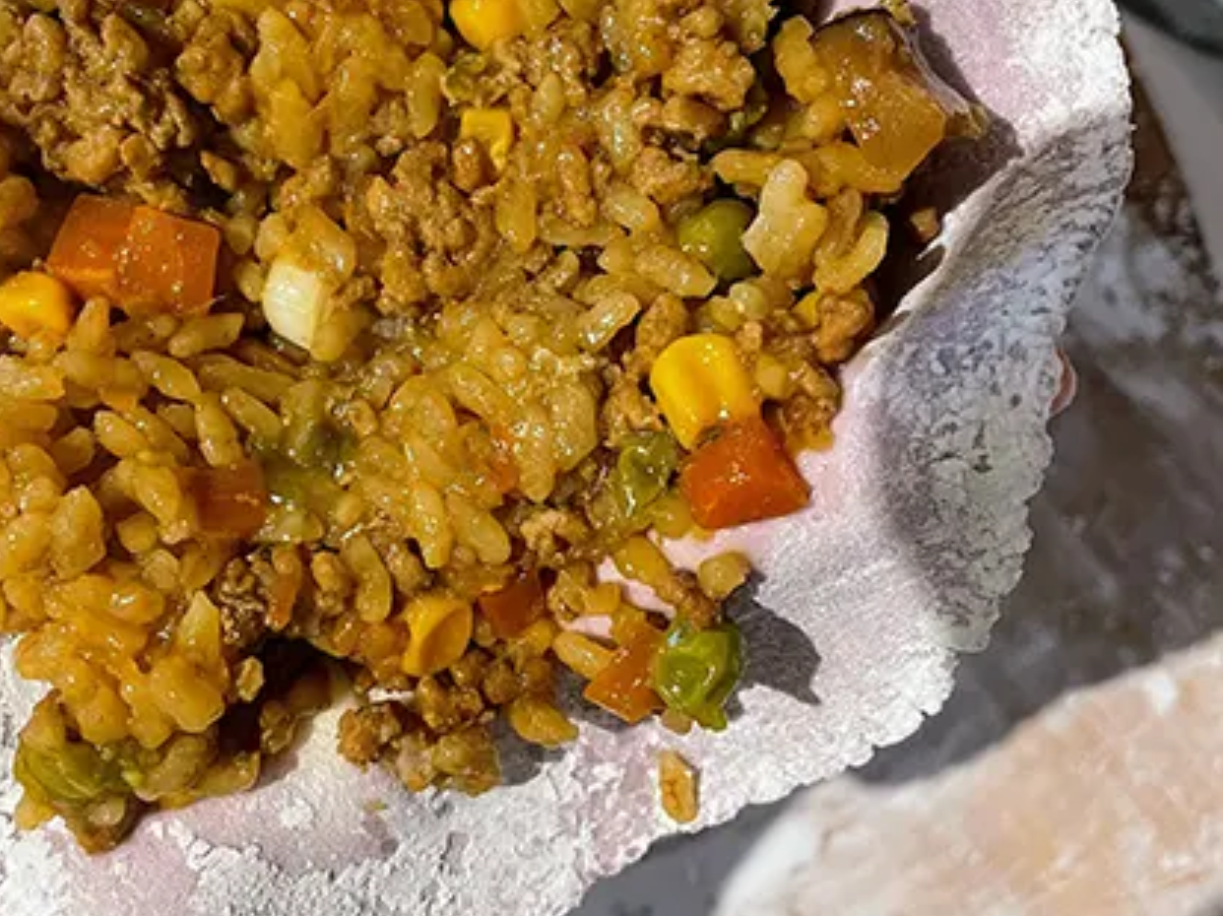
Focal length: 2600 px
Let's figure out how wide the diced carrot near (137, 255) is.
0.009 metres
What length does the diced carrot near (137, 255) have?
0.015 metres
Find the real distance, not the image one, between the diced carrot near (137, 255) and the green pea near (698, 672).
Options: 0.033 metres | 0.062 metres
0.062 metres
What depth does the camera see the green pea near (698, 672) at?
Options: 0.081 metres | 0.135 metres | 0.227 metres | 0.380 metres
0.227 metres
